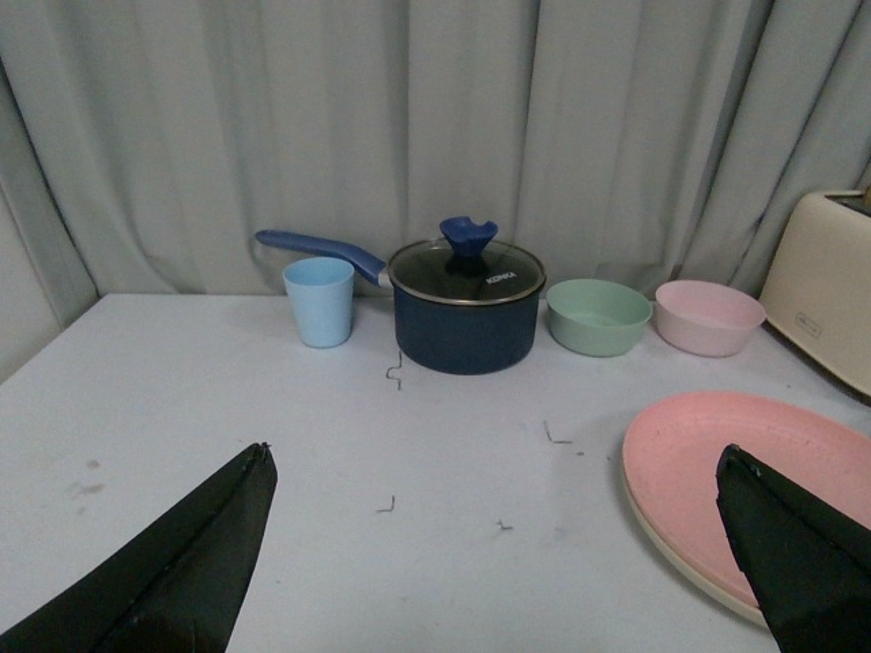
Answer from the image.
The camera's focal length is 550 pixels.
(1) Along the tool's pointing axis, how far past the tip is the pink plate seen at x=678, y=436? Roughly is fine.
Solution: 29cm
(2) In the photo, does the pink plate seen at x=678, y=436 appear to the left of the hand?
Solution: nope
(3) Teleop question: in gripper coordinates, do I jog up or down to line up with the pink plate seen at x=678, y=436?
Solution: down
